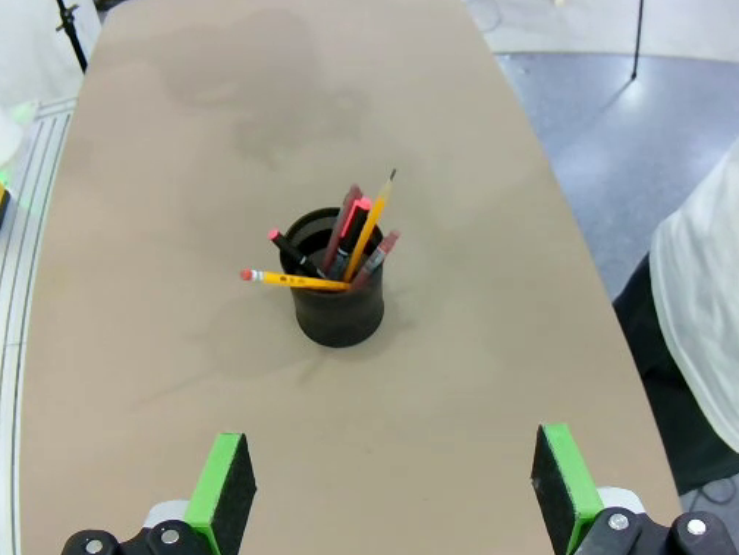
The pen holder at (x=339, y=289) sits 417 mm from the camera.
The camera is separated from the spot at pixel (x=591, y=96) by 2080 mm.
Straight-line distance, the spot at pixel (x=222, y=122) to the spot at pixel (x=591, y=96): 1935 mm.
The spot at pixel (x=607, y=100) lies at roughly 2072 mm from the camera.
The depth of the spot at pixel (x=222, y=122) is 632 mm.
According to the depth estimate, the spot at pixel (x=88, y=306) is 503 mm from the camera.
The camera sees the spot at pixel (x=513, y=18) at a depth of 2386 mm.
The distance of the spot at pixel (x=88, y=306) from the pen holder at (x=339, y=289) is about 283 mm.
